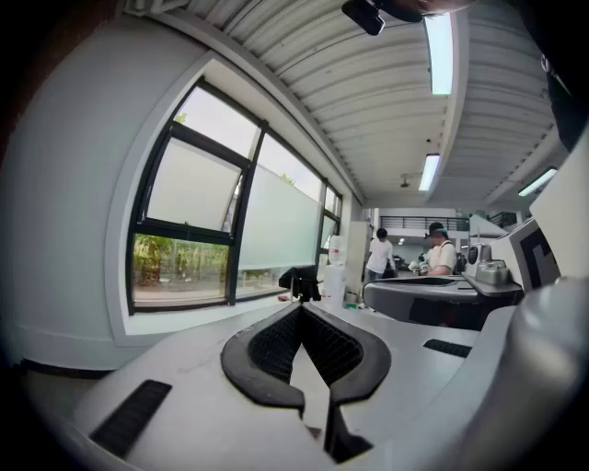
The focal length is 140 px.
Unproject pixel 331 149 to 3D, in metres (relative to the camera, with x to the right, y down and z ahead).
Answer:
(0.544, -1.387, 2.012)

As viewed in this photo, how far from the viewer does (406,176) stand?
2410mm

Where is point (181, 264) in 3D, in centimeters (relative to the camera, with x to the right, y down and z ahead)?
(-98.3, 24.9, 96.5)

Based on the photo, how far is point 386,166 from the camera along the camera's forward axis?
2294mm

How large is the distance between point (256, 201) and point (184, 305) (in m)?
1.226

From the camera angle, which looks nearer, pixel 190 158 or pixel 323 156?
pixel 190 158

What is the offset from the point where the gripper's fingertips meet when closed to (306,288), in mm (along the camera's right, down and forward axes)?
(78, 523, 1334)

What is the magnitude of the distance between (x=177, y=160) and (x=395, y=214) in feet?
20.168

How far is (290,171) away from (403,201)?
350.1 centimetres

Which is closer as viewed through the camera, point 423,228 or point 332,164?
point 332,164

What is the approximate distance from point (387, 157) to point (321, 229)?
1.816m

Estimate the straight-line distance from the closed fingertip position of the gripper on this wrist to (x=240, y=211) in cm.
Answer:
133.2

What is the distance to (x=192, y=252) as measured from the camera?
1041 millimetres

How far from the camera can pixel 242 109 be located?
1.171 m

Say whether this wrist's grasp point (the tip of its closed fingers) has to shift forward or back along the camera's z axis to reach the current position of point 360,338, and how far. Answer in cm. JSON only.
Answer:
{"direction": "back", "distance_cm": 5.3}

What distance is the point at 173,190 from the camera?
2.948ft

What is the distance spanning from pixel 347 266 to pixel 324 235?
88.4 cm

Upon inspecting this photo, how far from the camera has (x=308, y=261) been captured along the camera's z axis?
7.951ft

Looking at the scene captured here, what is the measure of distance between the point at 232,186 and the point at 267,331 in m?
1.529

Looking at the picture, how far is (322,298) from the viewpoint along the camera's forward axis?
167.8 cm

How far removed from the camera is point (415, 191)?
292.0 cm

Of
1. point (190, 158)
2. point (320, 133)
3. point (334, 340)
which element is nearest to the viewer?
point (334, 340)

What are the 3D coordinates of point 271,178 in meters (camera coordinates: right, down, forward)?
(-0.326, -0.716, 1.652)

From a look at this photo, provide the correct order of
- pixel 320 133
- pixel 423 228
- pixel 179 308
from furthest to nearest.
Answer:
pixel 423 228 → pixel 320 133 → pixel 179 308

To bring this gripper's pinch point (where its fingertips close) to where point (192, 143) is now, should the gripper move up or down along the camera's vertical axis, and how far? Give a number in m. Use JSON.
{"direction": "up", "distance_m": 0.834}

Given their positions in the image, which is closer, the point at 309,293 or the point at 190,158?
the point at 190,158

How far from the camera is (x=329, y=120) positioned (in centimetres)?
157.5
